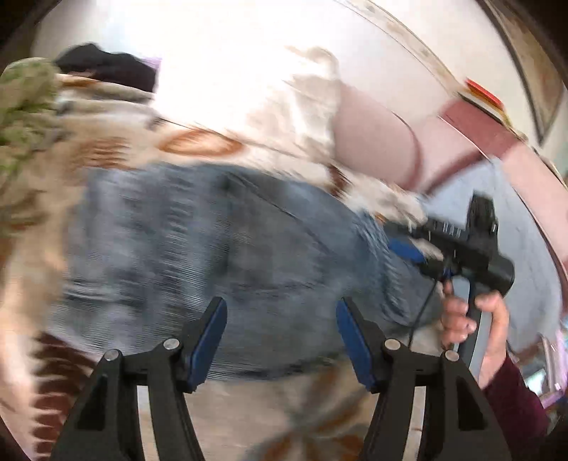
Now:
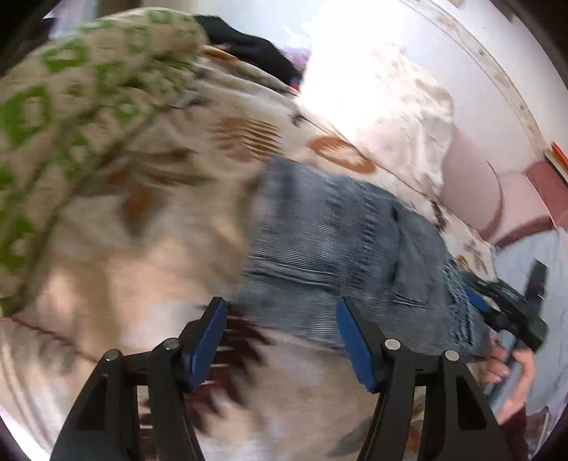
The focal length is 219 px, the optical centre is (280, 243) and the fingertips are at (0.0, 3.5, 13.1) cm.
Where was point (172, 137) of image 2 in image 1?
[29, 182]
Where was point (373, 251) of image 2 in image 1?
[186, 241]
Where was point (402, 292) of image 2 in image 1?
[254, 279]
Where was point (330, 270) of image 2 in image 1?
[128, 278]
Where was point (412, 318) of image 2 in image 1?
[290, 308]
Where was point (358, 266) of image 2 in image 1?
[165, 264]
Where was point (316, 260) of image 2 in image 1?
[110, 271]
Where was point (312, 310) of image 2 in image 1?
[108, 327]
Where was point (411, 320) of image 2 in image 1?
[289, 310]
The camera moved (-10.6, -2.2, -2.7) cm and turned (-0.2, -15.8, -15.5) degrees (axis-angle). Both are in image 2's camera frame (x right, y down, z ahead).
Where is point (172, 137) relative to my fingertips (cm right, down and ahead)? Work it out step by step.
In image 1: (29, 182)
Lens distortion: too large to triangulate
Depth ≈ 22.1 cm
Right of the camera ≈ -13.2 cm
Down from the camera ≈ -13.0 cm
Offset = (right, down, depth) − fingertips = (-13.2, -13.0, 22.1) − (0.0, 3.5, 13.1) = (-13.2, -16.5, 9.0) cm
Between the fingers? no
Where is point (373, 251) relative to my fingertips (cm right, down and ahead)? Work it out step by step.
In image 1: (186, 241)
Lens distortion: too large to triangulate
Depth ≈ 19.0 cm
Right of the camera ≈ 8.7 cm
Down from the camera ≈ 0.8 cm
Offset = (right, down, depth) − fingertips = (8.7, 0.8, 19.0) − (0.0, 3.5, 13.1) = (8.7, -2.7, 5.9) cm
Between the fingers? no
